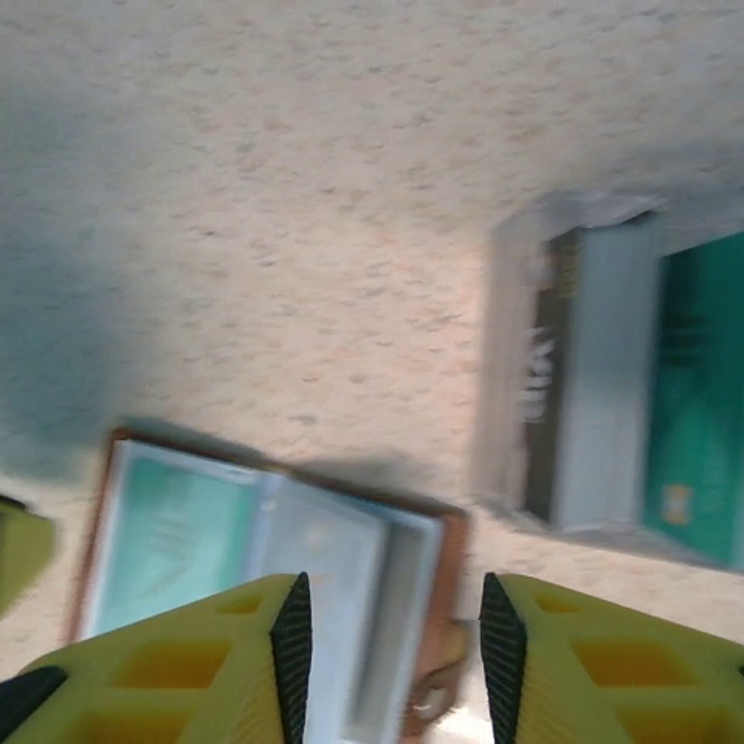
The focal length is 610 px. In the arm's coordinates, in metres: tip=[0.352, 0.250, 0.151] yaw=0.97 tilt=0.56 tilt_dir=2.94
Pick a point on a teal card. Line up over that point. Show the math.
Teal card: pixel (183, 526)
Where the gripper would land: (481, 489)
Offset right in the image: about -0.119 m
Offset up in the image: about -0.016 m
Image right, in the arm's axes = (cos(yaw), sin(yaw)) = (cos(0.97), sin(0.97)) = (0.565, 0.825)
Image up, in the arm's axes = (-sin(yaw), cos(yaw)) = (-0.825, 0.565)
Move = offset right * image right + offset up * image up = -0.119 * (0.565, 0.825) + (-0.016) * (-0.825, 0.565) = (-0.054, -0.107) m
Goal = tip + move = (0.352, 0.250) + (-0.054, -0.107) = (0.298, 0.143) m
Length of the move = sqrt((-0.054)^2 + (-0.107)^2) = 0.120 m
Lined up before the move (within 0.02 m)? 0.120 >= 0.02, so no
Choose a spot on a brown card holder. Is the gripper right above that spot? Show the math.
Brown card holder: pixel (440, 659)
Where the gripper would land: (481, 489)
Offset right in the image: about -0.016 m
Offset up in the image: about -0.063 m
Image right, in the arm's axes = (cos(yaw), sin(yaw)) = (cos(0.97), sin(0.97)) = (0.565, 0.825)
Image up, in the arm's axes = (-sin(yaw), cos(yaw)) = (-0.825, 0.565)
Move = offset right * image right + offset up * image up = -0.016 * (0.565, 0.825) + (-0.063) * (-0.825, 0.565) = (0.043, -0.049) m
Goal = tip + move = (0.352, 0.250) + (0.043, -0.049) = (0.395, 0.201) m
Length of the move = sqrt(0.043^2 + (-0.049)^2) = 0.065 m
Lined up (within 0.02 m)? 0.065 >= 0.02, so no
